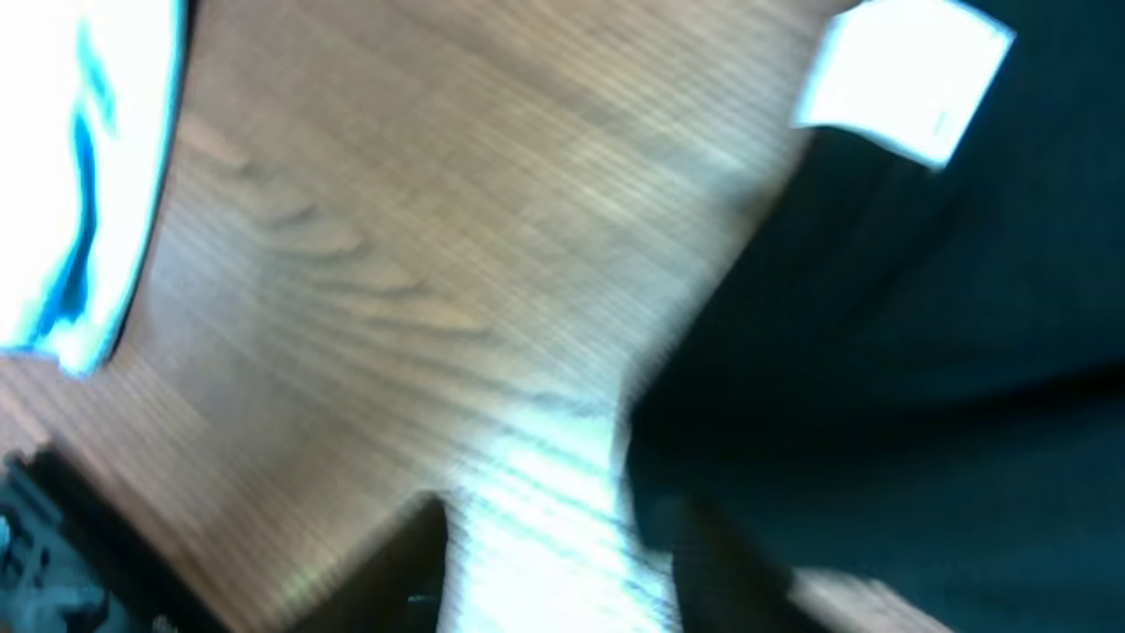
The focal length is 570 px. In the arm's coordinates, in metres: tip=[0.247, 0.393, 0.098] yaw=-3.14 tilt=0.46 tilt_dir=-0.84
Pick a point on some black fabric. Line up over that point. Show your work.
Black fabric: at (881, 403)
Spot straight below the gripper: (656, 391)
Gap right in the picture ~ 0.069 m
Gap up in the picture ~ 0.002 m
Picture right, in the arm's axes = (cos(yaw), sin(yaw)) = (cos(-3.14), sin(-3.14)) = (-1.000, -0.002)
Picture up, in the arm's axes = (-sin(yaw), cos(yaw)) = (0.002, -1.000)
Move = gap right * picture right + gap up * picture up = 0.069 * (-1.000, -0.002) + 0.002 * (0.002, -1.000) = (-0.069, -0.002) m
Goal = tip + move = (0.247, 0.393) + (-0.069, -0.002) = (0.178, 0.391) m
Distance to move = sqrt((-0.069)**2 + (-0.002)**2) = 0.069 m
Lined up already (within 0.02 m)? 0.069 >= 0.02, so no
